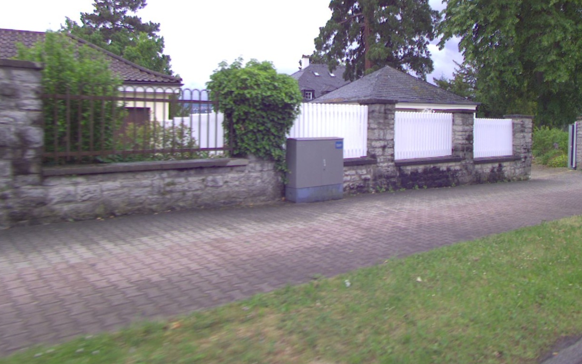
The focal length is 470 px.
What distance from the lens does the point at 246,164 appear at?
312 inches

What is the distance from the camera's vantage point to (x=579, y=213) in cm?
803

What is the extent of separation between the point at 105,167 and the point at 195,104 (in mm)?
1664

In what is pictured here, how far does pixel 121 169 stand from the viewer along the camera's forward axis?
6655 millimetres

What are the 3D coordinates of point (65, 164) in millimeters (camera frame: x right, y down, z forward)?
(-3240, -258, 6953)

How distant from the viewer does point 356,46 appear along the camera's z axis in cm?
3871

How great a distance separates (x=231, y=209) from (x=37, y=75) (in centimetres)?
325

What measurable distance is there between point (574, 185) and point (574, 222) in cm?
618

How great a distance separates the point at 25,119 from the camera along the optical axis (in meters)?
5.92

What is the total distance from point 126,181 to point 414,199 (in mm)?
5139

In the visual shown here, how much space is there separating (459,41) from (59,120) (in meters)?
29.7

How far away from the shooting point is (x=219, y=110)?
7.89 meters

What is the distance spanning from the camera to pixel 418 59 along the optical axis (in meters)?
35.1

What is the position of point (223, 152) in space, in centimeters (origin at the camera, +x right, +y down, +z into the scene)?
(-117, -50, 824)

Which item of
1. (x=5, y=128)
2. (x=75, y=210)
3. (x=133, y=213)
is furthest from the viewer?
(x=133, y=213)

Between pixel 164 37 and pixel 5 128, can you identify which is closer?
pixel 5 128

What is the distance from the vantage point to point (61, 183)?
625cm

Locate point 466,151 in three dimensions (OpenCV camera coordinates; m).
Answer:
(4.54, -0.76, 12.01)

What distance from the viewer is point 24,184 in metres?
6.00

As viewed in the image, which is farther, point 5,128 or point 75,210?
point 75,210

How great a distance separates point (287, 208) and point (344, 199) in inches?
55.4

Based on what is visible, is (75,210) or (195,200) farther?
(195,200)

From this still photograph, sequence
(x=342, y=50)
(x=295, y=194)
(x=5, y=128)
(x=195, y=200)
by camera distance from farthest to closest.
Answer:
(x=342, y=50), (x=295, y=194), (x=195, y=200), (x=5, y=128)
